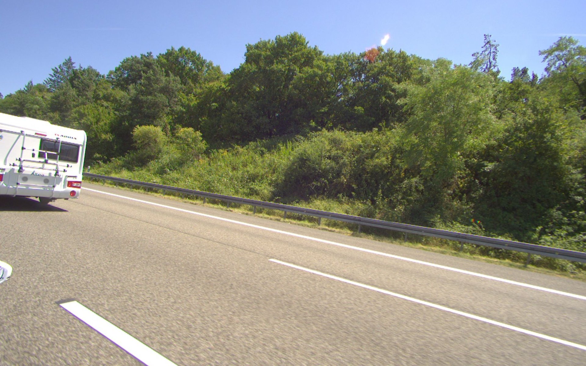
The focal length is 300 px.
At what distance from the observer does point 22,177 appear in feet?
23.6

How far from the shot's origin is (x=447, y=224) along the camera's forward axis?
14.3 metres

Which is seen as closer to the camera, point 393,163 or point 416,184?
point 416,184

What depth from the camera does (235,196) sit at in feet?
63.7

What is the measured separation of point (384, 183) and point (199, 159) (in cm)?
1748

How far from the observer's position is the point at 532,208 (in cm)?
1349

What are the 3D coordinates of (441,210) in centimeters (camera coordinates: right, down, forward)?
(745, 96, 1521)

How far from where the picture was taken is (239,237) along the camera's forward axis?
8.69m

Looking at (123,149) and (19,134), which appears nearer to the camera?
(19,134)

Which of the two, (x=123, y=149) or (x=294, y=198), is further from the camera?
(x=123, y=149)

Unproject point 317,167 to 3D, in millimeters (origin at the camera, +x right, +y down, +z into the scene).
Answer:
(1445, -1427, 19096)

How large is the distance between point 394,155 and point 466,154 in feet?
13.5

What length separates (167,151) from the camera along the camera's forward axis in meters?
30.2

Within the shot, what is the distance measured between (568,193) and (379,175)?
28.1 feet

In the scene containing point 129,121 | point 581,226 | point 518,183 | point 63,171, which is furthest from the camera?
point 129,121

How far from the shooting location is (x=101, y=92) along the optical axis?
151 feet

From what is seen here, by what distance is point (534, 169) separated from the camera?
529 inches

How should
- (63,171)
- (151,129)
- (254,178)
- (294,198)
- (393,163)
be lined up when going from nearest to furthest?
(63,171) < (393,163) < (294,198) < (254,178) < (151,129)

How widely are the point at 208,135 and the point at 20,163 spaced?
2476cm

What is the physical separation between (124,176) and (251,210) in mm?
14271

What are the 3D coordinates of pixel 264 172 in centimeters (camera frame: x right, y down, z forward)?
(-224, -138, 2260)

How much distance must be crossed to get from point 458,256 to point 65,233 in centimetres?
1162

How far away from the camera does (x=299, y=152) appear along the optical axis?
19436mm
